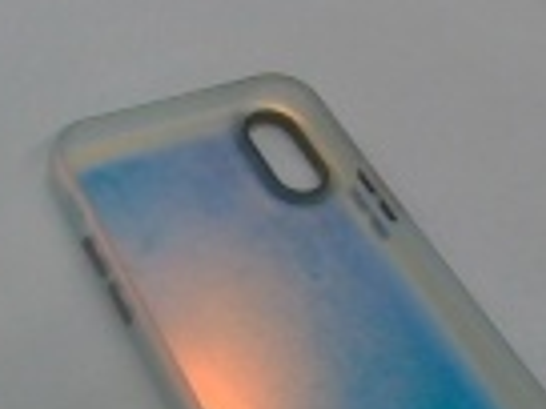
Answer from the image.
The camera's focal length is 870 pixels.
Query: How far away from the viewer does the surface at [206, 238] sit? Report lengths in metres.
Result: I'd say 0.206 metres.
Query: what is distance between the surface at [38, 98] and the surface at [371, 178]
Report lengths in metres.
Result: ~0.088 metres
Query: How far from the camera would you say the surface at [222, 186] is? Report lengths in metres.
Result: Maybe 0.217 metres.
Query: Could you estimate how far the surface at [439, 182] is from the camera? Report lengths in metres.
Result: That's 0.240 metres.
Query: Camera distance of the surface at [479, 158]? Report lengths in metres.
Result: About 0.250 metres from the camera.
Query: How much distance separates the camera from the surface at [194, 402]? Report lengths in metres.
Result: Close to 0.177 metres.
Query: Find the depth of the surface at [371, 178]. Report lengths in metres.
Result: It's roughly 0.231 metres from the lens.
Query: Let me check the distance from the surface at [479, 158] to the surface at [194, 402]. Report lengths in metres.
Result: Around 0.115 metres, point to point.
